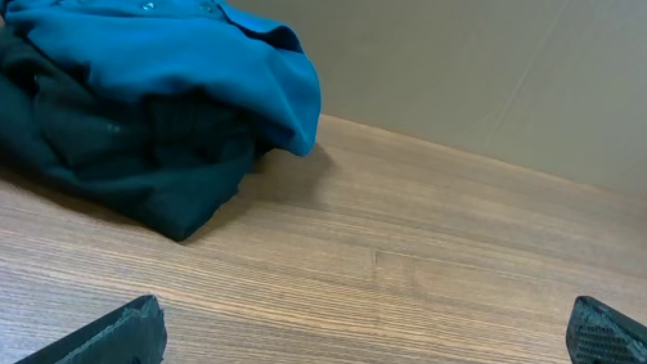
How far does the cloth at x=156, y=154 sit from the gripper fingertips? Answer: Around 0.284 meters.
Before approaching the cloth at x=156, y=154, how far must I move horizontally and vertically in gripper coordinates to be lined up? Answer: 0.166 meters to the left; 0.060 meters down.
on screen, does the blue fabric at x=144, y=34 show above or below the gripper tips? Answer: Above.
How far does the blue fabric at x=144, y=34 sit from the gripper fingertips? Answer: Around 0.316 meters.
